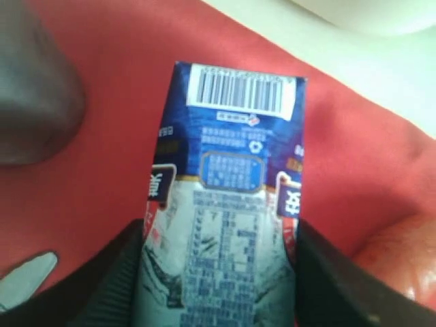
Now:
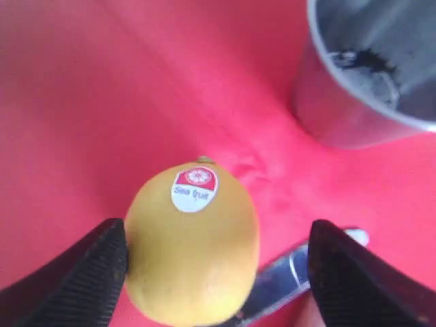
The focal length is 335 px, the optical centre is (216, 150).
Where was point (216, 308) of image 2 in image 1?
out of view
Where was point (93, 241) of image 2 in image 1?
on the gripper
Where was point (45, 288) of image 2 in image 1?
on the gripper
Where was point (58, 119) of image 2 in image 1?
out of view
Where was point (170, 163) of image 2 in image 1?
out of view
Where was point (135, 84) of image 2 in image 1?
out of view
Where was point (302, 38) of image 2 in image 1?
out of view
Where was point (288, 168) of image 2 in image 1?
out of view
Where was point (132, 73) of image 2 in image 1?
out of view
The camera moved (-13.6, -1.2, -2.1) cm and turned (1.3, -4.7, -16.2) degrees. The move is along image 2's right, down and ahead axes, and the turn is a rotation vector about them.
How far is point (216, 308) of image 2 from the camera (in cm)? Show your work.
Same point in image 1: out of view, so can't triangulate
Depth by eye ≈ 11.4 cm
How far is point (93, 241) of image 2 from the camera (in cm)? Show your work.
Same point in image 1: it moves with the camera, so can't triangulate
Depth by eye ≈ 9.6 cm
